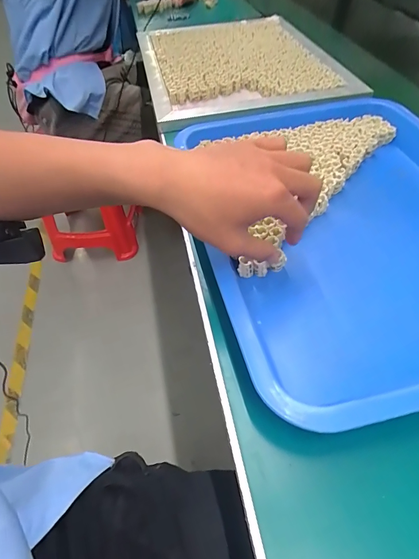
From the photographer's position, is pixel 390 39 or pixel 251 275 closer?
pixel 251 275

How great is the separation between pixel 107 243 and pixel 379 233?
1.144 metres

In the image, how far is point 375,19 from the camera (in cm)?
131.4

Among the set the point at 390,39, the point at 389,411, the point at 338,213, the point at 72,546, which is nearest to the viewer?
the point at 389,411

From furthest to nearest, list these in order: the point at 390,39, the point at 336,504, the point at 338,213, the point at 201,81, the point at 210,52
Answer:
the point at 390,39 → the point at 210,52 → the point at 201,81 → the point at 338,213 → the point at 336,504

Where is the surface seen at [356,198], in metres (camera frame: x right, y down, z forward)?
(0.180, -0.099, 0.426)

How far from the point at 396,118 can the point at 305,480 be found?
1.656 feet

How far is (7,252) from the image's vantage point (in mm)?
315

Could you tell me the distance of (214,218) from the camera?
273 millimetres

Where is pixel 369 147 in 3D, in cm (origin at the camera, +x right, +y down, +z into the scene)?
(21.8, -18.0, 47.4)

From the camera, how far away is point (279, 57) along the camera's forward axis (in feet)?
2.295

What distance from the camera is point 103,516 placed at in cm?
33.5

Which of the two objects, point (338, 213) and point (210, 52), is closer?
point (338, 213)

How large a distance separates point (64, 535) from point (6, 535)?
87 mm

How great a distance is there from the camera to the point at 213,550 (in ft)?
1.017

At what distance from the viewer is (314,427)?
0.763 ft

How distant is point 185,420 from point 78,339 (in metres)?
0.564

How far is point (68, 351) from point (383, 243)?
3.998 feet

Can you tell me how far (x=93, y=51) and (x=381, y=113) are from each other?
0.865m

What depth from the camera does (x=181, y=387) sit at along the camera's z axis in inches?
42.27

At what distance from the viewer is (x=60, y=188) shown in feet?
0.876

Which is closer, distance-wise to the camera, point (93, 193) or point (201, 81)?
point (93, 193)

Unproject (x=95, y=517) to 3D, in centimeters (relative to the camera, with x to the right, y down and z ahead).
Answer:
(-10.9, 22.9, 33.3)
